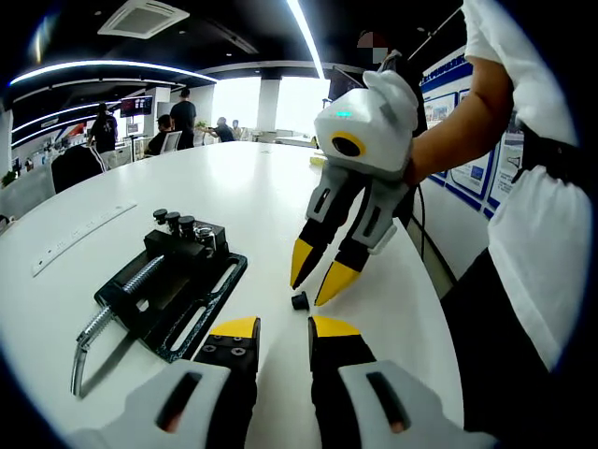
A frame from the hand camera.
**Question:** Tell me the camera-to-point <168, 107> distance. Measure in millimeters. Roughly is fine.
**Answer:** Point <168, 107> has a depth from the camera of 2883 mm.

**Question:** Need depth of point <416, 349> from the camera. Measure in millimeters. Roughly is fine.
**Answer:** Measured from the camera, point <416, 349> is 135 mm away.

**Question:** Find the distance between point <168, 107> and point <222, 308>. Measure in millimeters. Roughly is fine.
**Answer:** Between point <168, 107> and point <222, 308>, the distance is 4434 mm.

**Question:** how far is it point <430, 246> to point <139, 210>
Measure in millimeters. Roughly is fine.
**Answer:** The distance of point <430, 246> from point <139, 210> is about 2583 mm.

